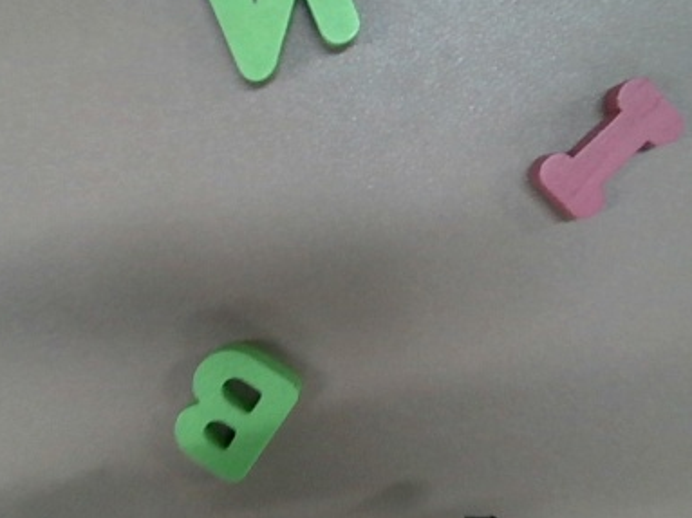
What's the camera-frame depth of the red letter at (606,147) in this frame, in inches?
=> roughly 6.3 inches
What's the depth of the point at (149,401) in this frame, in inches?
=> roughly 6.9 inches
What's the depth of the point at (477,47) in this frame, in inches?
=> roughly 6.5 inches
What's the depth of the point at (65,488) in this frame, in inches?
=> roughly 7.1 inches
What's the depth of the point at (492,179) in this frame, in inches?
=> roughly 6.7 inches
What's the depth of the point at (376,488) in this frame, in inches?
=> roughly 7.1 inches
